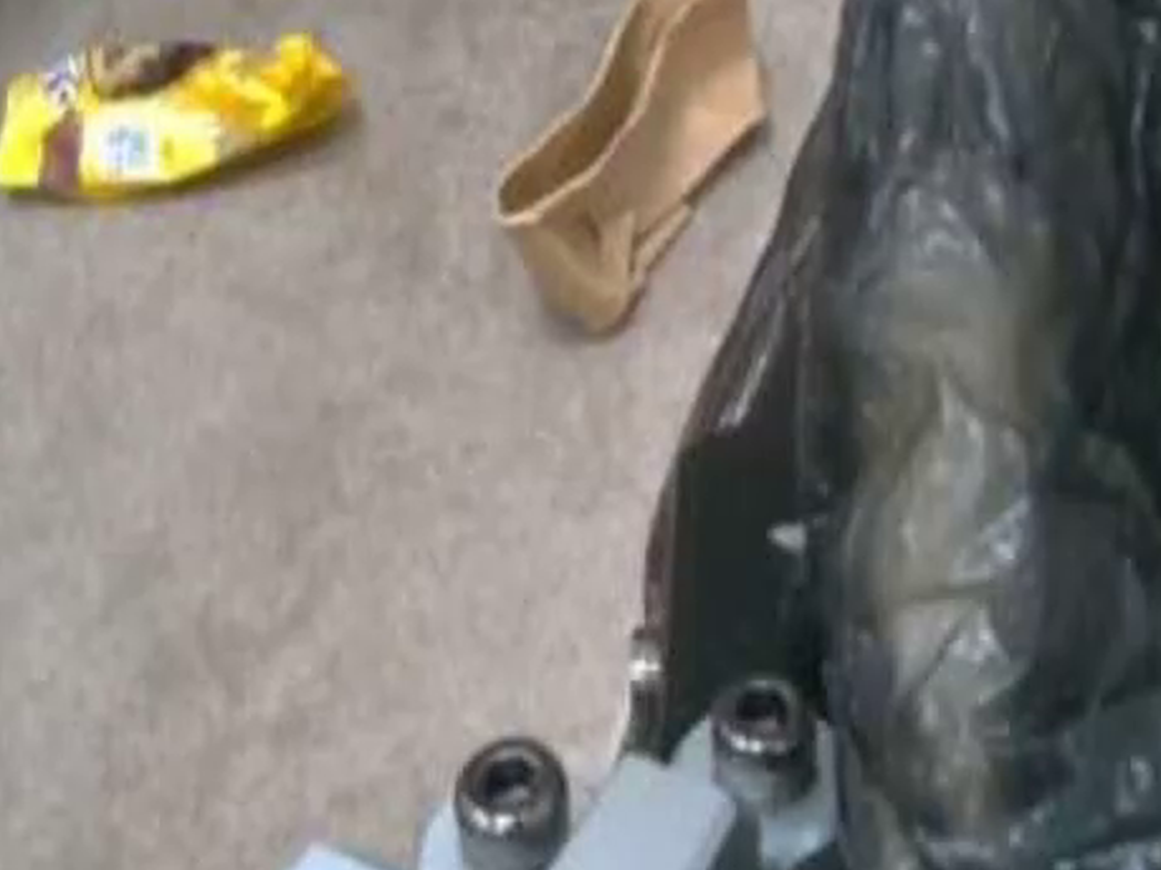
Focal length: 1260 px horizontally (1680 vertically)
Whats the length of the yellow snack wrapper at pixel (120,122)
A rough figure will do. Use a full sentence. The length of the yellow snack wrapper at pixel (120,122) is about 7in.
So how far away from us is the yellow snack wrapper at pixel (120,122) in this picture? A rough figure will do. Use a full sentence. The estimated depth of the yellow snack wrapper at pixel (120,122) from the camera is 26in.
